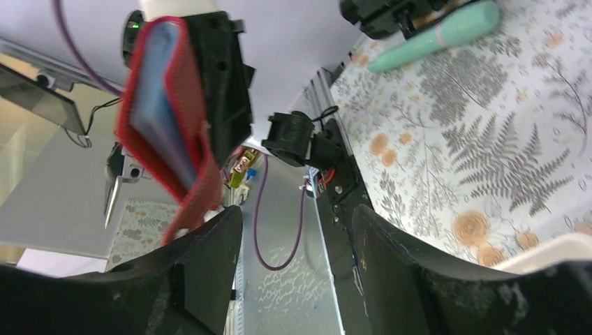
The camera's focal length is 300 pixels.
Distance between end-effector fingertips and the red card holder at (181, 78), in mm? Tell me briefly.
Straight-line range from the fingertips to the red card holder at (181, 78): 82 mm.
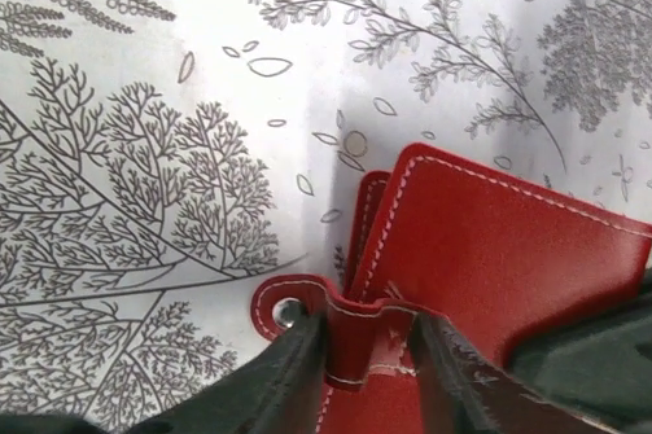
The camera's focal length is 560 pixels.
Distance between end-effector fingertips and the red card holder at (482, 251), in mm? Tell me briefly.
Straight-line range from the fingertips to the red card holder at (482, 251): 35 mm.
